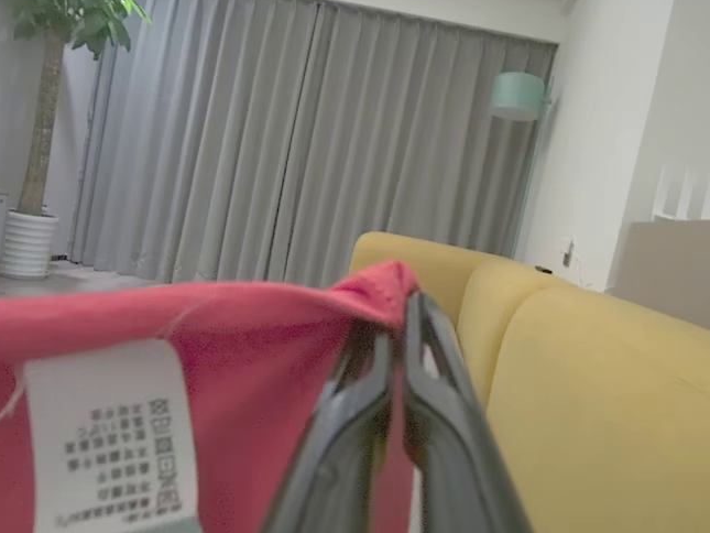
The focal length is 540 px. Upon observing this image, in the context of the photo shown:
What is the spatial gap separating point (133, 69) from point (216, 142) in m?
0.742

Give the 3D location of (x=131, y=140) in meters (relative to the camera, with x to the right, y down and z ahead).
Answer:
(-1.495, -0.848, 3.771)

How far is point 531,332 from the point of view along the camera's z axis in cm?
114.8

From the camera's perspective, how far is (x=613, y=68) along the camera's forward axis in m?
1.985

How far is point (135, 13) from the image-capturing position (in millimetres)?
3559

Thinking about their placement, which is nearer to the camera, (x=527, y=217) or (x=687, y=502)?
(x=687, y=502)

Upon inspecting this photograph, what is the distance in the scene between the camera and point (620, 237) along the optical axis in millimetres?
1555

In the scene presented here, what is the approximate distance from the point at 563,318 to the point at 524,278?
0.601 m

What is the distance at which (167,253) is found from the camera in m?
3.793

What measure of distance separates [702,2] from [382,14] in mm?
2357

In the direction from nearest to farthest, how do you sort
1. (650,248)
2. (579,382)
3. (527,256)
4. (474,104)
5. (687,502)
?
(687,502)
(579,382)
(650,248)
(527,256)
(474,104)

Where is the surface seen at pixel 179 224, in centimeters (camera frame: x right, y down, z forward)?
(-117.3, -28.5, 376.9)

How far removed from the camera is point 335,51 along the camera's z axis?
356.8 centimetres

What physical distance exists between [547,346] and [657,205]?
2.481ft

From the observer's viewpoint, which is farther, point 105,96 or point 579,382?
point 105,96

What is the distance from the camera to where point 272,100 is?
11.941ft

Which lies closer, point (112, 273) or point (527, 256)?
point (527, 256)

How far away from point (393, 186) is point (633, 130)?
2063 millimetres

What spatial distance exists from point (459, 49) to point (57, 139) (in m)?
2.592

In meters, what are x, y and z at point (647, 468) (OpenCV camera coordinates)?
(0.283, 0.196, 0.502)

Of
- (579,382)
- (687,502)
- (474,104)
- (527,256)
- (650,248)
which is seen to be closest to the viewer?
(687,502)

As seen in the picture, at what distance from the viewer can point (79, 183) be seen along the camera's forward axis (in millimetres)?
3815

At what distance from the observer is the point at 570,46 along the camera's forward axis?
9.603ft
